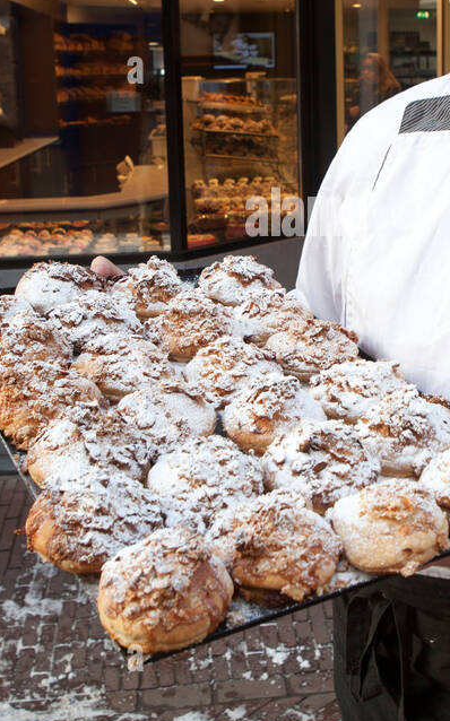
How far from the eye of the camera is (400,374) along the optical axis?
89.8 inches

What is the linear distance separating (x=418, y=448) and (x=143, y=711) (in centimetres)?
250

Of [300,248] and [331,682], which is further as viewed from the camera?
[300,248]

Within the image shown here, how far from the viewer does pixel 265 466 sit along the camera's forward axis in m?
2.10

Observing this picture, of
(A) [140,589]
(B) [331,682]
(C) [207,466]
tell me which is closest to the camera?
(A) [140,589]

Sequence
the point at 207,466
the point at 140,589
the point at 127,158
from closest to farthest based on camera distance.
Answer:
the point at 140,589
the point at 207,466
the point at 127,158

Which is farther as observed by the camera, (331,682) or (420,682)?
(331,682)

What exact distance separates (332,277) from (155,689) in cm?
215

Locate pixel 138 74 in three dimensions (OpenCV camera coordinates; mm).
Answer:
(-597, -1980, 6840)

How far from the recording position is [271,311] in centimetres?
277

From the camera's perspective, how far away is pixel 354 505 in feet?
6.10

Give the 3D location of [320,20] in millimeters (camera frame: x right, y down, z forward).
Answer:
(701, -2508, 7181)

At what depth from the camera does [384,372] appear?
7.21 feet

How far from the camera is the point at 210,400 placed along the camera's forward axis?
240cm

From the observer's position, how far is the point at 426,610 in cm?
228

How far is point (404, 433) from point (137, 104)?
5.36m

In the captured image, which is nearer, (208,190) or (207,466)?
(207,466)

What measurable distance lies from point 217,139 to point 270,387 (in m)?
5.13

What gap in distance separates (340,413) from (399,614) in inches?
20.1

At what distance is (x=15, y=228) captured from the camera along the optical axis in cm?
708

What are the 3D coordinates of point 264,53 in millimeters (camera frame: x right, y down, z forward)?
(279, -2221, 7088)

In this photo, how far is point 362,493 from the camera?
189cm

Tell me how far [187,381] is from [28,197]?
198 inches
